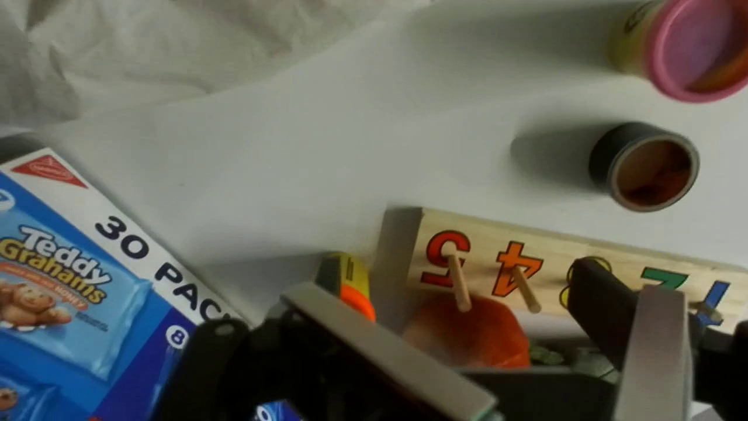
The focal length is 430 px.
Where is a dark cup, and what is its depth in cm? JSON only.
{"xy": [646, 169], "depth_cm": 24.1}
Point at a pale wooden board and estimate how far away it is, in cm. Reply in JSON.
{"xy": [551, 257], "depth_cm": 26.3}
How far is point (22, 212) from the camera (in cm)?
21.2
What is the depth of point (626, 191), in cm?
24.1
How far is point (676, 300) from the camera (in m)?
0.105
